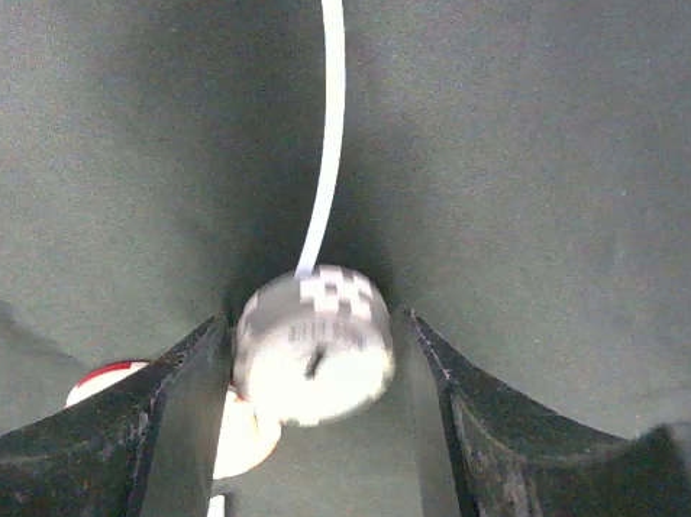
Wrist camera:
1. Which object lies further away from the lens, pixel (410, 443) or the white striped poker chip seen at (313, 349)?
pixel (410, 443)
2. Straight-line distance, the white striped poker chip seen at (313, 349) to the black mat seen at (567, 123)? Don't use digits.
eighty-three millimetres
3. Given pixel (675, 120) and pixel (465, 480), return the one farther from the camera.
pixel (675, 120)
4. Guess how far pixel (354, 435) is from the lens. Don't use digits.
one hundred eighty-three millimetres
